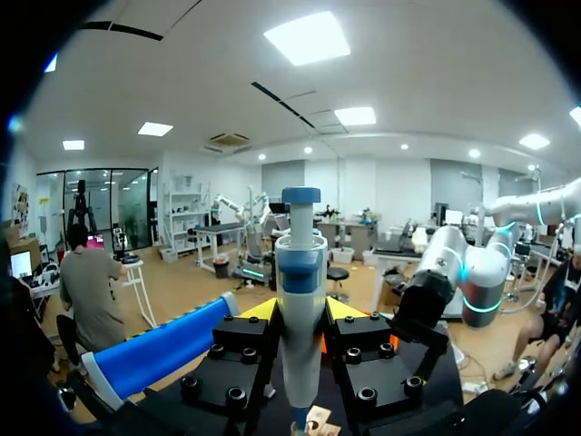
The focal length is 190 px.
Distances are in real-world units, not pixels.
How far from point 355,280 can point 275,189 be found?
4.29 m

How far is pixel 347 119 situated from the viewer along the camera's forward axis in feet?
8.96

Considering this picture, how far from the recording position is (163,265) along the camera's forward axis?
3142mm

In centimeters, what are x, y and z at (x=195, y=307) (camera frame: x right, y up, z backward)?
(-123.3, -94.6, -189.8)

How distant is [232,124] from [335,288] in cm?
320.1

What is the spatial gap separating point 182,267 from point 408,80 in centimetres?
456.5

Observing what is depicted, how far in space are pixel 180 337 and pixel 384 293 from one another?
2.33 m

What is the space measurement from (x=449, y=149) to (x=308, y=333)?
4.81 meters

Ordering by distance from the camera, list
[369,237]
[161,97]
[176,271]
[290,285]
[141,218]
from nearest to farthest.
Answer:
[290,285] → [161,97] → [176,271] → [369,237] → [141,218]

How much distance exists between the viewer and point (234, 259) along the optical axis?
363.9cm

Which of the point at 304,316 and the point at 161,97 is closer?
the point at 304,316

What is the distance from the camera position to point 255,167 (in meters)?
6.24

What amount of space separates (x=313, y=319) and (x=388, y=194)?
524.1cm

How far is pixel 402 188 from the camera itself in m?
4.52

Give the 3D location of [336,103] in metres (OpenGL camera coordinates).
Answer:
(0.514, 1.766, -2.299)

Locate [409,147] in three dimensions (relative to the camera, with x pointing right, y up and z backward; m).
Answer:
(2.465, 1.793, -3.566)

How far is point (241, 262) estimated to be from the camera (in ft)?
9.82

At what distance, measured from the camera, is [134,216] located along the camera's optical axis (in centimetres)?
402.1

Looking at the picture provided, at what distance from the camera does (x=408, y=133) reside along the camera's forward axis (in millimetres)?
2899

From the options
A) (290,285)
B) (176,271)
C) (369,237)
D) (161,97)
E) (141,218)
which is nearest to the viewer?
(290,285)

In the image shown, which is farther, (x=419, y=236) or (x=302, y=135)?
(x=302, y=135)

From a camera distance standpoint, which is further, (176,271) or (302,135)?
(302,135)

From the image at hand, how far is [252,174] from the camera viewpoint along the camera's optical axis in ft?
20.19
